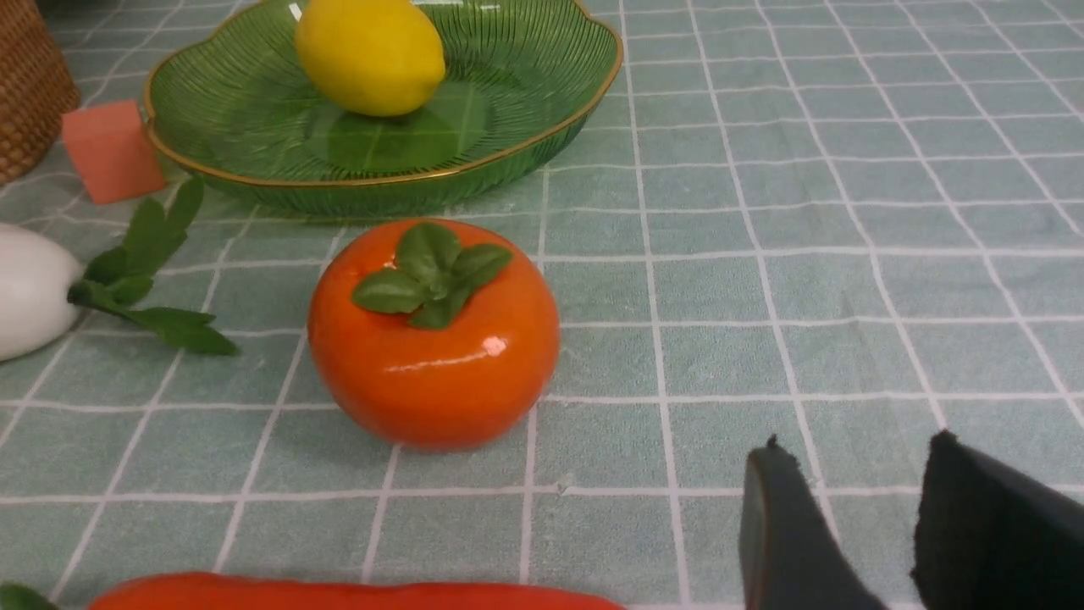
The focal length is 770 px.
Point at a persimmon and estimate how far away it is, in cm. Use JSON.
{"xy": [434, 320], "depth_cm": 24.2}
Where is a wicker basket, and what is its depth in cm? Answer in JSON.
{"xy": [39, 91], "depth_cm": 44.4}
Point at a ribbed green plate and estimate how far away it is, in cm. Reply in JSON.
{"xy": [310, 159], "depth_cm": 42.1}
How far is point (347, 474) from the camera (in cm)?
27.2
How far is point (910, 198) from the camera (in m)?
0.369
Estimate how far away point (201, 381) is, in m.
0.308
